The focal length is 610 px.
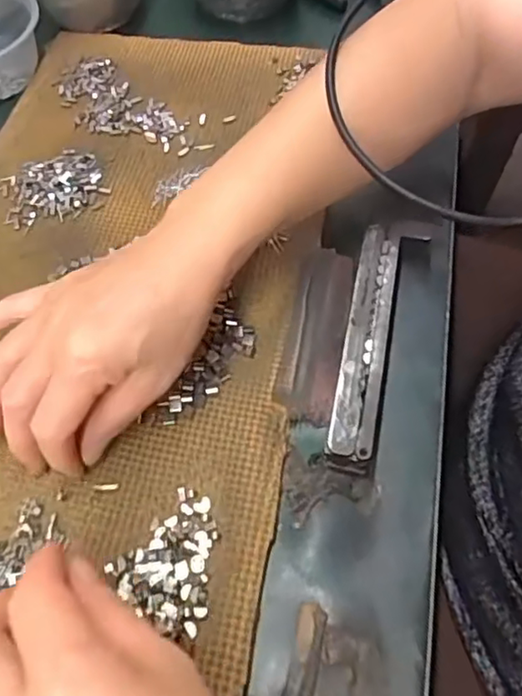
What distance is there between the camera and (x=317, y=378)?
1.159 feet

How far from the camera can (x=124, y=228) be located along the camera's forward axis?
409 millimetres

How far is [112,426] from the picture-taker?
31.7 cm

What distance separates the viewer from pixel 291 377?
35.5cm

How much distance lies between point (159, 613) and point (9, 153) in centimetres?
32.8

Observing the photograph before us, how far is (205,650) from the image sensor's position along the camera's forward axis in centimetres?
30.4

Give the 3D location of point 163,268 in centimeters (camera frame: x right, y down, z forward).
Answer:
(-4.9, -4.1, 29.4)

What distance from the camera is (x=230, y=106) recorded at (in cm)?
44.8

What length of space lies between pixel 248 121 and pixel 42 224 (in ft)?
0.56

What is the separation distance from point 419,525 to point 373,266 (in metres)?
0.14

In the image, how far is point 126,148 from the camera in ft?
1.44

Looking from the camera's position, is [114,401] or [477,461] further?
[477,461]

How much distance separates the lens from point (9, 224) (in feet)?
1.36

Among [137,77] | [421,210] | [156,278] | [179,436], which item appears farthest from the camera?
[137,77]

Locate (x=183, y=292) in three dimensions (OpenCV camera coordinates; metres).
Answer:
(-0.039, -0.030, 0.295)

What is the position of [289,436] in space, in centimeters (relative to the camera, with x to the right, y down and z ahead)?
(1.4, 4.3, 35.1)

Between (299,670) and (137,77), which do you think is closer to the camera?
(299,670)

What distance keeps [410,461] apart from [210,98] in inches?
11.83

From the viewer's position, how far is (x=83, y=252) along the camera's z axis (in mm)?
401

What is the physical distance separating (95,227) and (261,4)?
26.4 cm

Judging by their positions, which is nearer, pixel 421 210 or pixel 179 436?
pixel 179 436

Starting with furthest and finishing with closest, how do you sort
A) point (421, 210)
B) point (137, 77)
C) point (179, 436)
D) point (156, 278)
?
point (137, 77) > point (421, 210) > point (179, 436) > point (156, 278)

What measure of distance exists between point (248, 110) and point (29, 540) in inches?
12.62
